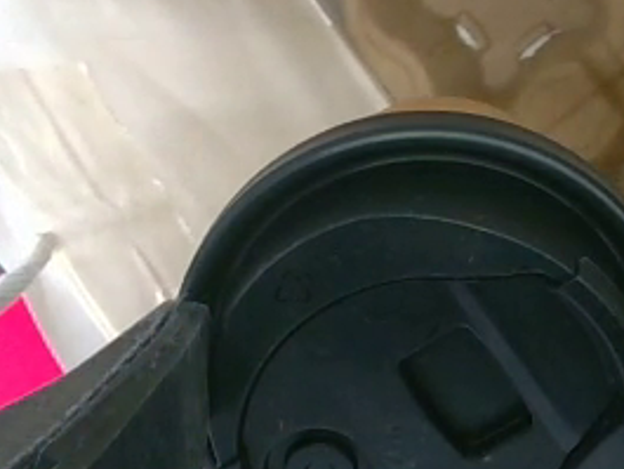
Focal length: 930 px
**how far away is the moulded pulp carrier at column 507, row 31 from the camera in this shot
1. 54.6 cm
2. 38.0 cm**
2

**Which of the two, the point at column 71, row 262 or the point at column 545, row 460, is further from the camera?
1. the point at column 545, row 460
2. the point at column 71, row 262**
2

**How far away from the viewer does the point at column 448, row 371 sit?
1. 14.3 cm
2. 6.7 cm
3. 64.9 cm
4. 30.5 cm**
1

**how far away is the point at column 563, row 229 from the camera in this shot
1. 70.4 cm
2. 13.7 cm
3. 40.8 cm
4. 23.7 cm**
2

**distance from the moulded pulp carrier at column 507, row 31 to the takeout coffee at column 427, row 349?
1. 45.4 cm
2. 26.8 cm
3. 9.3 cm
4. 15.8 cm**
2

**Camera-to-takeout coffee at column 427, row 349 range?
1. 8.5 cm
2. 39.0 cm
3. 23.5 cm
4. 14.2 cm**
4

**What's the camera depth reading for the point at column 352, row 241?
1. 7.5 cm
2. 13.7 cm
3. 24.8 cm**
2

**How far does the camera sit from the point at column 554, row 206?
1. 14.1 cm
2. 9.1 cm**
1

